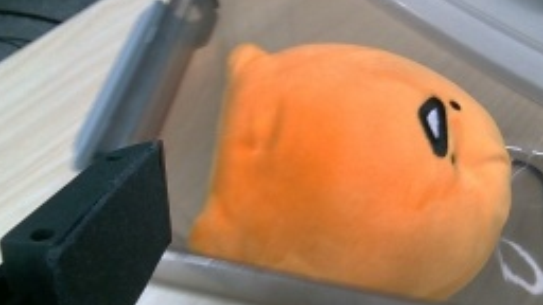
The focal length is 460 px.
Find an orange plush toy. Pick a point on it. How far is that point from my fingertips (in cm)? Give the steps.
Where the fingertips would meet: pixel (362, 168), depth: about 11.2 cm
Orange plush toy: pixel (353, 168), depth: about 17.2 cm
Forward = object depth - fingertip depth = 17.2 - 11.2 = 6.0 cm
Right of the fingertips: about 0.2 cm
Down from the fingertips: about 0.4 cm
Distance = sqrt(forward^2 + right^2 + down^2) = sqrt(6.0^2 + 0.2^2 + 0.4^2) = 6.0 cm
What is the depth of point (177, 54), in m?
0.194
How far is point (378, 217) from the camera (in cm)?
17.0
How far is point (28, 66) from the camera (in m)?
0.339
